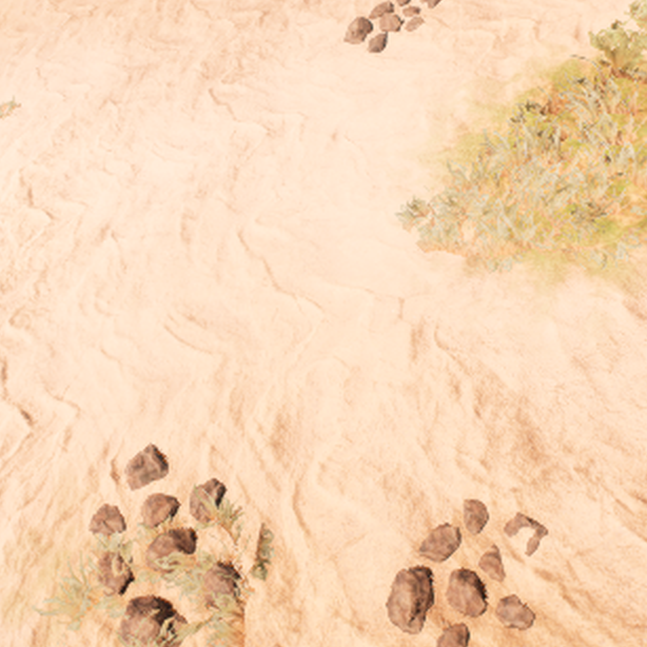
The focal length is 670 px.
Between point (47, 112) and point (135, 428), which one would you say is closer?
point (135, 428)

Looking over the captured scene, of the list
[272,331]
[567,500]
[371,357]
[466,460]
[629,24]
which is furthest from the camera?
[629,24]

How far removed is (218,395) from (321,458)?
551 mm

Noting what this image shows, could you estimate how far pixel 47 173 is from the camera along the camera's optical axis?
4.26 meters

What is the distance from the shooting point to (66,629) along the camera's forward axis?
2.49 metres

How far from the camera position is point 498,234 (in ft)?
9.07

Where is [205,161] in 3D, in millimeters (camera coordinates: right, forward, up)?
(-696, 3817, 959)

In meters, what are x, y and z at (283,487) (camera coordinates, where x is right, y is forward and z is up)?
(-0.15, 2.59, -0.57)

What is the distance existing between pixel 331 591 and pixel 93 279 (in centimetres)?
203

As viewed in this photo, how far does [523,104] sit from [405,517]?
1.90 m

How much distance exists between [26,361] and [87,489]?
0.88 meters

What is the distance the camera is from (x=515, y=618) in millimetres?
2121

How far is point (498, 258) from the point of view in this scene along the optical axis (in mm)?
2833

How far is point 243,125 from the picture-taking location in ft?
12.6

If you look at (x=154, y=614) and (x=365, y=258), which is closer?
(x=154, y=614)

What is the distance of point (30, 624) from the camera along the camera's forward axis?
102 inches

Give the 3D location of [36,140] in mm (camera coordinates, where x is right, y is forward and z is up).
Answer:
(-2051, 4570, 1312)

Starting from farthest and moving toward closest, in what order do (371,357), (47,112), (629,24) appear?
1. (47,112)
2. (629,24)
3. (371,357)

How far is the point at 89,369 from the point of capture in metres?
3.17

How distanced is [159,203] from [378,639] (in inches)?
95.7

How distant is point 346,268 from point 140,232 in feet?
4.15

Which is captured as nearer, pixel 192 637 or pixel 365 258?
pixel 192 637

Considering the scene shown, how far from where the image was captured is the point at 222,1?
492cm
